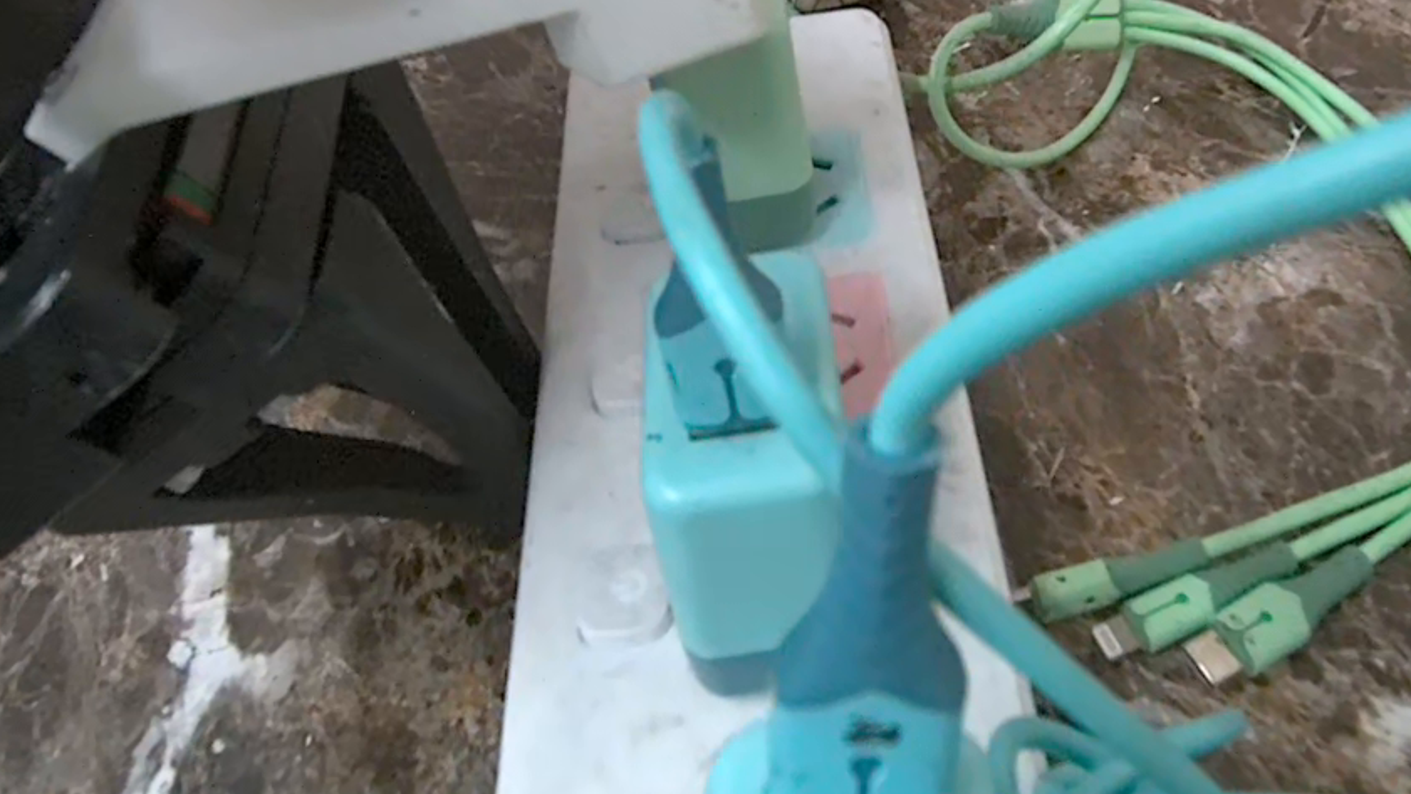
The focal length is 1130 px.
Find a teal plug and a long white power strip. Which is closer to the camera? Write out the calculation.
Teal plug: pixel (874, 680), depth ~ 7.7 cm
Long white power strip: pixel (616, 731), depth ~ 15.7 cm
Depths: 7.7 < 15.7
Answer: teal plug
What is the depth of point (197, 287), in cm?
13.9
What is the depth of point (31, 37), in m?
0.142
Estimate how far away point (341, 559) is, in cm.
22.1
